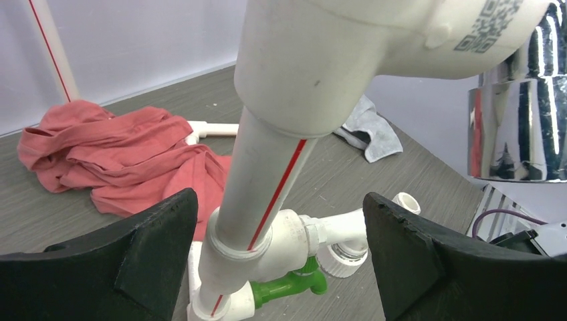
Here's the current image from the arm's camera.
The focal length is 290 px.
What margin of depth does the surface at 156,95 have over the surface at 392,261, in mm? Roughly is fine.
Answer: 531 mm.
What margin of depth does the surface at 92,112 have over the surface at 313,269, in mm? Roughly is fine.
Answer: 145 mm.
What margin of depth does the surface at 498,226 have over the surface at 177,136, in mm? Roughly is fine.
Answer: 135 mm.
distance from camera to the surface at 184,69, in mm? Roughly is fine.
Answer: 702 mm.
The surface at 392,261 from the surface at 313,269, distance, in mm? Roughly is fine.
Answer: 207 mm.
